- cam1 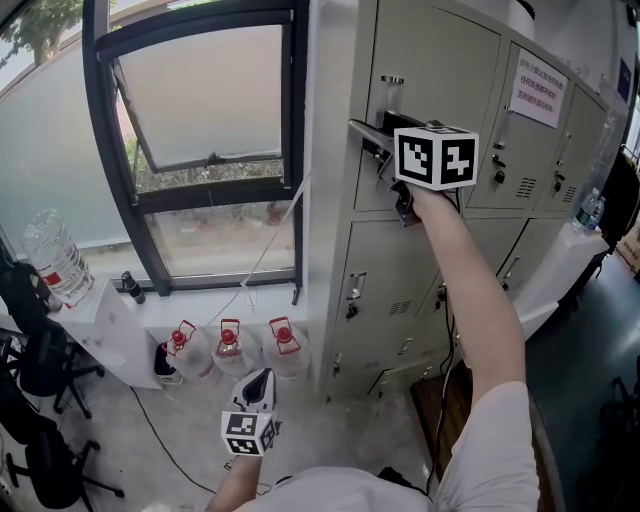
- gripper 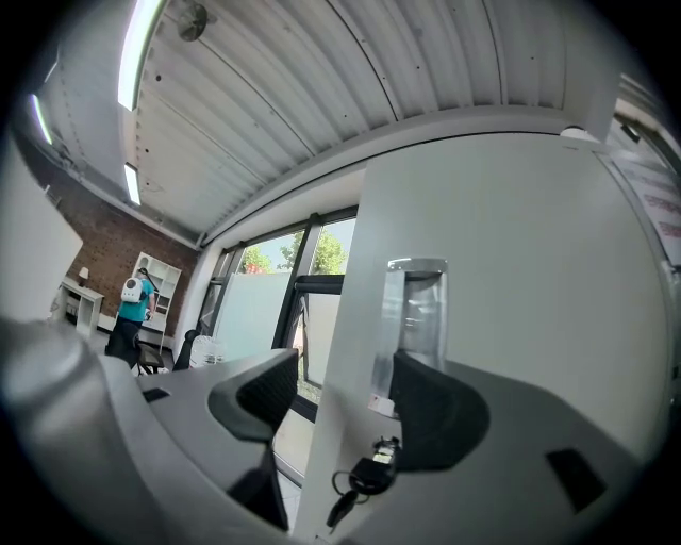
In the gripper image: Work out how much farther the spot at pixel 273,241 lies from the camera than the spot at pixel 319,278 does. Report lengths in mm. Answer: 797
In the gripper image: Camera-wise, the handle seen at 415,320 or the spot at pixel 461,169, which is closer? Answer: handle seen at 415,320
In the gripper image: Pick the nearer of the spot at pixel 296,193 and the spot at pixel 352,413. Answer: spot at pixel 352,413
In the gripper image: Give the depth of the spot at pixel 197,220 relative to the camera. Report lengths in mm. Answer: 2571
